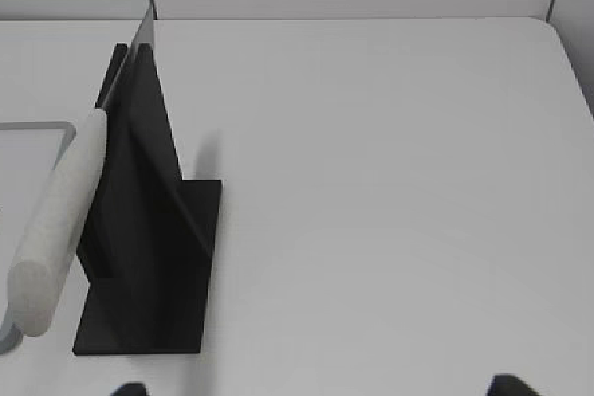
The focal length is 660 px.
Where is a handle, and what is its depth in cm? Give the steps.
Location: (48, 243)
Edges: (34, 212), (81, 228)
Span in pixels = sqrt((81 - 34)^2 + (228 - 212)^2) = 50 px
Actual span ≈ 2.0 cm
Depth = focal length * actual span / span in pixels = 660 * 2.0 / 50 = 26.4 cm
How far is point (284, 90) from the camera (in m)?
0.56
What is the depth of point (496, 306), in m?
0.42
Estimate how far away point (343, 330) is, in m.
0.41
